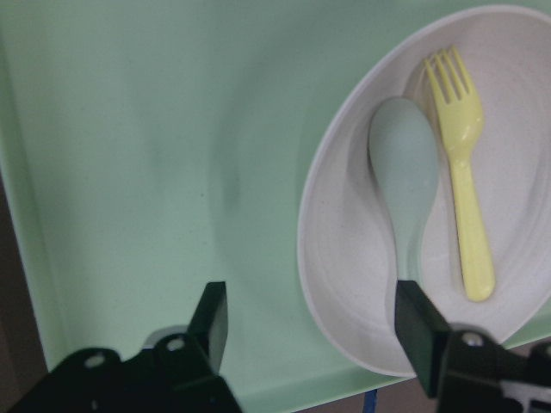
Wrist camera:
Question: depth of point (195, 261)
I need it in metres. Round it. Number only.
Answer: 0.19

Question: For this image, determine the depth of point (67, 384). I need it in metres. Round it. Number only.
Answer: 0.09

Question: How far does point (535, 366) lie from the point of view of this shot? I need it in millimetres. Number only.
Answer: 97

